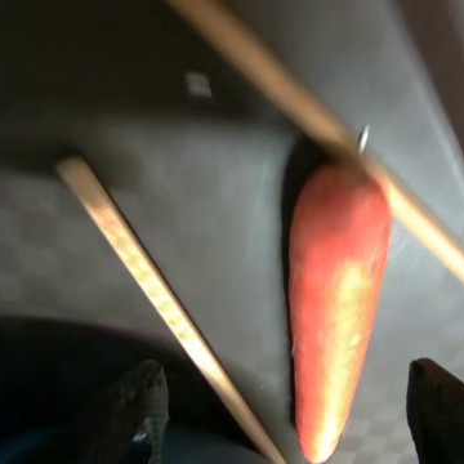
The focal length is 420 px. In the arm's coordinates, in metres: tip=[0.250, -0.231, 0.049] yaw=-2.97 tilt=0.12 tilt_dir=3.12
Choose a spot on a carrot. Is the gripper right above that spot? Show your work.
Carrot: at (339, 239)
Going straight down, the gripper lands at: (264, 252)
Gap right in the picture ≈ 0.021 m
Gap up in the picture ≈ 0.016 m
Picture right, in the arm's axes = (cos(yaw), sin(yaw)) = (cos(-2.97), sin(-2.97)) = (-0.985, -0.171)
Picture up, in the arm's axes = (-sin(yaw), cos(yaw)) = (0.171, -0.985)
Move = gap right × picture right + gap up × picture up = 0.021 × (-0.985, -0.171) + 0.016 × (0.171, -0.985) = (-0.018, -0.019) m
Goal = tip + move = (0.250, -0.231) + (-0.018, -0.019) = (0.232, -0.250) m
Distance to move = √((-0.018)² + (-0.019)²) = 0.026 m
Lined up (within 0.02 m)? 0.026 ≥ 0.02, so no
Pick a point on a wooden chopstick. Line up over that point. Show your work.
Wooden chopstick: at (219, 25)
Going straight down, the gripper lands at: (264, 252)
Gap right in the picture ≈ -0.011 m
Gap up in the picture ≈ 0.071 m
Picture right, in the arm's axes = (cos(yaw), sin(yaw)) = (cos(-2.97), sin(-2.97)) = (-0.985, -0.171)
Picture up, in the arm's axes = (-sin(yaw), cos(yaw)) = (0.171, -0.985)
Move = gap right × picture right + gap up × picture up = -0.011 × (-0.985, -0.171) + 0.071 × (0.171, -0.985) = (0.023, -0.068) m
Goal = tip + move = (0.250, -0.231) + (0.023, -0.068) = (0.273, -0.299) m
Distance to move = √(0.023² + (-0.068)²) = 0.072 m
Lined up to begin with (within 0.02 m)? 0.072 ≥ 0.02, so no
